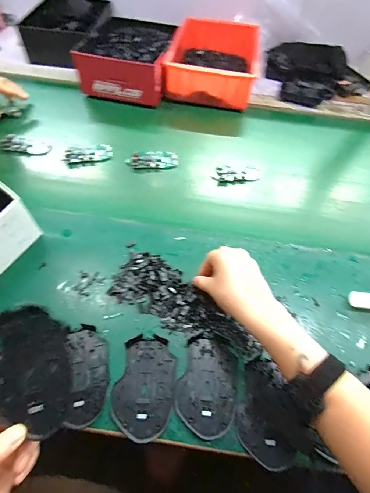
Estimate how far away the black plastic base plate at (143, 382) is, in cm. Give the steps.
Endpoints: (161, 337), (131, 440)
True span ≈ 13.4 cm
Span in pixels = √((161 - 131)² + (440 - 337)²) = 107 px
Focal length ≈ 280 px
Distance from the camera = focal length × true span / span in pixels = 280 × 13.4 / 107 = 35.1 cm
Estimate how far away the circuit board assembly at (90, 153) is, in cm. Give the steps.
Endpoints: (63, 156), (113, 152)
True span ≈ 10.0 cm
Span in pixels = √((113 - 63)² + (156 - 152)²) = 50 px
Distance from the camera = focal length × true span / span in pixels = 280 × 10.0 / 50 = 56.0 cm
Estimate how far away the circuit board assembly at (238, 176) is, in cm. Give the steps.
Endpoints: (211, 177), (257, 172)
True span ≈ 9.4 cm
Span in pixels = √((257 - 211)² + (177 - 172)²) = 46 px
Distance from the camera = focal length × true span / span in pixels = 280 × 9.4 / 46 = 57.2 cm
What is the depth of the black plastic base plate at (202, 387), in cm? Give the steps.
Endpoints: (212, 337), (201, 439)
True span ≈ 13.0 cm
Span in pixels = √((212 - 201)² + (439 - 337)²) = 103 px
Distance from the camera = focal length × true span / span in pixels = 280 × 13.0 / 103 = 35.3 cm
